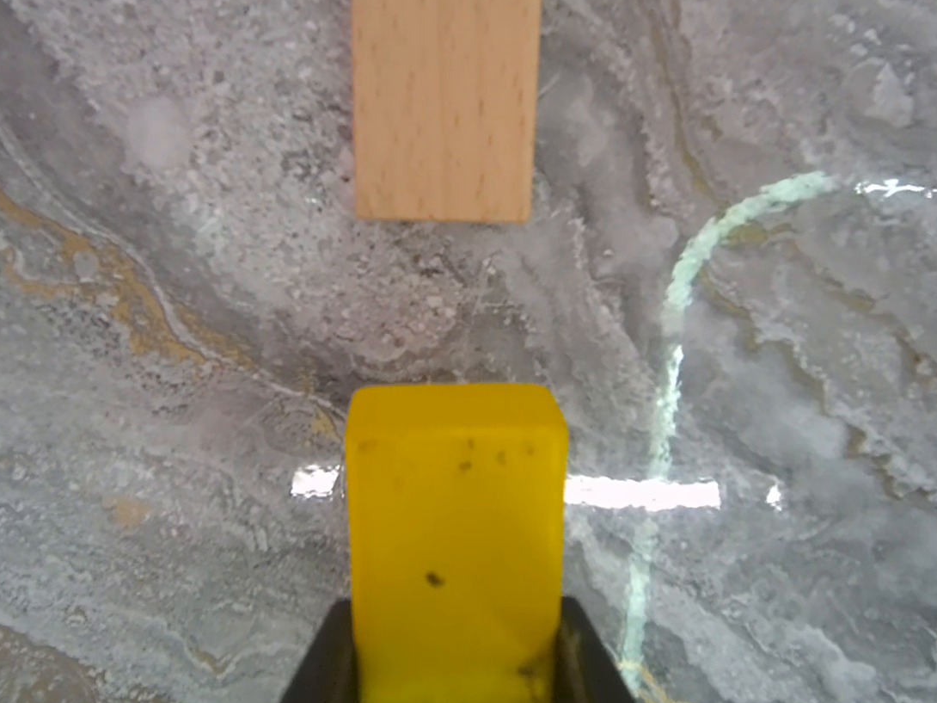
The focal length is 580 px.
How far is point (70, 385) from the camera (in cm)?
11.8
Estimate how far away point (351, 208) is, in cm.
10.9
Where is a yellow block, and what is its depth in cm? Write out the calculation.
Position in the image: (455, 451)
Opposite edges: (352, 603), (559, 603)
Span in pixels = 559 - 352 = 207 px
Real span ≈ 2.8 cm
Distance from the camera = focal length × real span / span in pixels = 580 × 2.8 / 207 = 7.8 cm
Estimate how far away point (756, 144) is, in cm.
10.7
